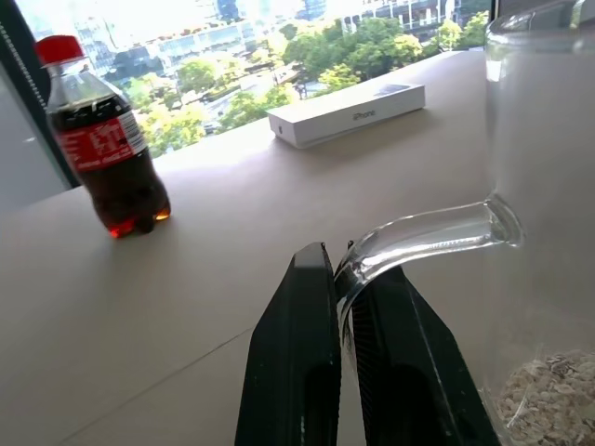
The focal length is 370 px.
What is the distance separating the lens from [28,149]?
571mm

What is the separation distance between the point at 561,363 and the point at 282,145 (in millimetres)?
360

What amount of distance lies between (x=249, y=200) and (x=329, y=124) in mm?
154

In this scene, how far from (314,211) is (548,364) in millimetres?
175

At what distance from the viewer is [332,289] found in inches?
2.88

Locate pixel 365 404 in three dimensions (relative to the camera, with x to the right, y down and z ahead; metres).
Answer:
(0.012, 0.034, 0.070)

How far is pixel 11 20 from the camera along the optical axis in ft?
1.72

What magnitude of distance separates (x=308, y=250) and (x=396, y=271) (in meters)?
0.02

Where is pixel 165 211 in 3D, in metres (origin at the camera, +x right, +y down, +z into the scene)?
(-0.117, -0.012, 0.313)

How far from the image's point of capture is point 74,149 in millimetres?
261

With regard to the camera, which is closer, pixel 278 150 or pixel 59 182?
pixel 278 150

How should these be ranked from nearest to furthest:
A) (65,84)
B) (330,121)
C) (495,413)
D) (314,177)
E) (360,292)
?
(360,292)
(495,413)
(65,84)
(314,177)
(330,121)

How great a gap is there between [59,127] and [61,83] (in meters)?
0.03

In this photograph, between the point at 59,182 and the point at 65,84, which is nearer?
the point at 65,84

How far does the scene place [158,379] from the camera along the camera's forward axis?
167 mm

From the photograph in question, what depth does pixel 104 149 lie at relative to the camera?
26.6 cm

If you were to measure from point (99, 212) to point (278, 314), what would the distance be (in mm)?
277

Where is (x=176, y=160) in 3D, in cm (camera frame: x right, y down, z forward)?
(-16.1, -8.4, 47.2)

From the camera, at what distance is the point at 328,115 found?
41.2cm

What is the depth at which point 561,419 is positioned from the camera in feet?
0.38

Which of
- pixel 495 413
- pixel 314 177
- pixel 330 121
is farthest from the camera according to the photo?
pixel 330 121

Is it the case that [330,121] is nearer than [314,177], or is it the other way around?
[314,177]

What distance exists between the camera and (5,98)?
0.54 m
